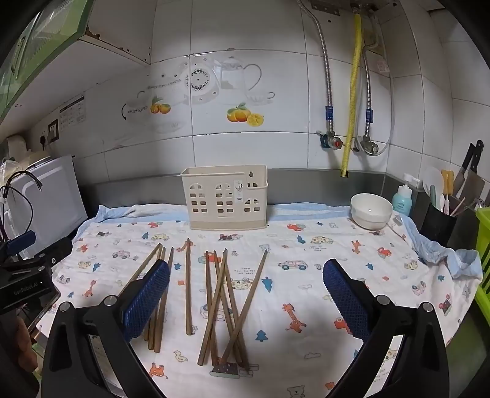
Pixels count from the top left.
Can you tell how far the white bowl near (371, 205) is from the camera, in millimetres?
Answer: 461
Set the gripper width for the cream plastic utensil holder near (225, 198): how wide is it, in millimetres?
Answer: 189
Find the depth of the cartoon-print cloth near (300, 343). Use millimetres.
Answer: 195
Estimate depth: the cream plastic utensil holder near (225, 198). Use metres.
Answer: 0.421
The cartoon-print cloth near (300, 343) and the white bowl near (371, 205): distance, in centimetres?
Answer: 44.0
